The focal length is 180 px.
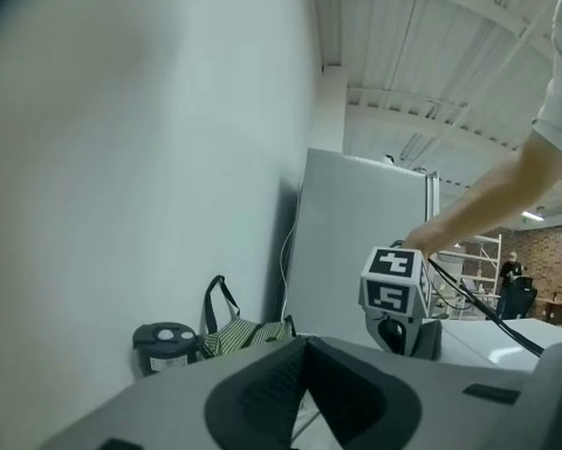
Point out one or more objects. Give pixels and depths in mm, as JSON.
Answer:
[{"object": "grey panel", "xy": [360, 244], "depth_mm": 689}]

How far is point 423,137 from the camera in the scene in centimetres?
242.4

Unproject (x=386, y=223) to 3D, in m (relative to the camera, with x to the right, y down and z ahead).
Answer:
(0.459, -0.017, 0.687)

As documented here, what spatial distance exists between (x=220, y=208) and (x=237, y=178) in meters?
0.11

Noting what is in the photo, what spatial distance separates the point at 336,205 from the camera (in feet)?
2.36

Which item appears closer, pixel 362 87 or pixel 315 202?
pixel 315 202

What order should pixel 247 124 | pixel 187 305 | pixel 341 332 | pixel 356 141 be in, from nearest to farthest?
pixel 187 305 < pixel 247 124 < pixel 341 332 < pixel 356 141

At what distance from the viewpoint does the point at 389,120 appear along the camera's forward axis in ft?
7.21

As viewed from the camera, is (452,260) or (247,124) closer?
(247,124)

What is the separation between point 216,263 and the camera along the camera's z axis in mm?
433

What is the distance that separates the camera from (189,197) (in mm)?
340

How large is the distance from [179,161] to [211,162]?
0.303 feet

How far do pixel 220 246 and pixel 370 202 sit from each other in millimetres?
620

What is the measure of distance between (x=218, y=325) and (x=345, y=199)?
0.66 meters

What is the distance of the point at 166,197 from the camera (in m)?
0.29

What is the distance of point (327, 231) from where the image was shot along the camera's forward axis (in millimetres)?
709

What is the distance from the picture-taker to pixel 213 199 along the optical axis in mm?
414

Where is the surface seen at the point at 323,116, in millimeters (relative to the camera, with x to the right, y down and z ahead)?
(399, -1106, 1633)
